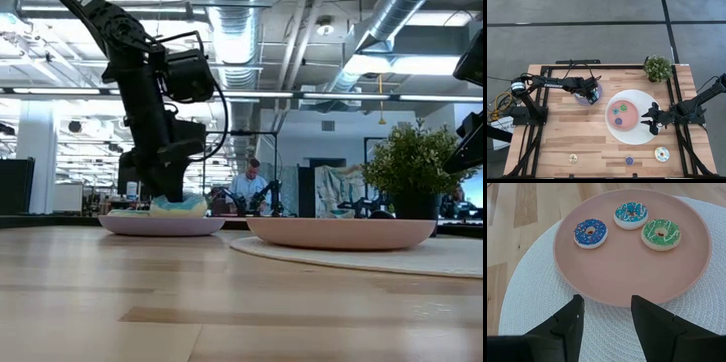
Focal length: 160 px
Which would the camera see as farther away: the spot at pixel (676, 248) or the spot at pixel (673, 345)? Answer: I'd go with the spot at pixel (676, 248).
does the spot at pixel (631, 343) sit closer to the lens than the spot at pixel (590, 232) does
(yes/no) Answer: yes
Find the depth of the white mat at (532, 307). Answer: It's 7.7in away.
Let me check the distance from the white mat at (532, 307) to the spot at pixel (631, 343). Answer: Looks like 5.0in.
